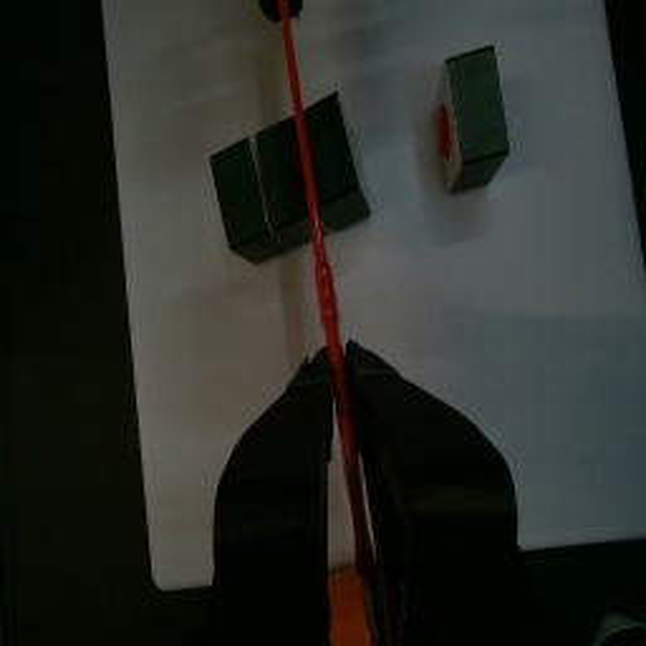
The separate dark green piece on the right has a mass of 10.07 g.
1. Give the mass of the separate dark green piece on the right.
10.07 g
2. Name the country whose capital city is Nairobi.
Kenya
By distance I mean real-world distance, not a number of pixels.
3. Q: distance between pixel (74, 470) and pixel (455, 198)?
approx. 9.5 inches
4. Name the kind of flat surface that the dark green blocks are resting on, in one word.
board
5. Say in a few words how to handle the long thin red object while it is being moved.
Grip it firmly and keep it upright
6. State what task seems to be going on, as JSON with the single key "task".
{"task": "slicing a toy sushi roll"}
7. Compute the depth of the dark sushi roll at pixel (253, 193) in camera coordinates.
approx. 7.2 inches
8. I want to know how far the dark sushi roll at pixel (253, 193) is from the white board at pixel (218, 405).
approx. 3.5 inches
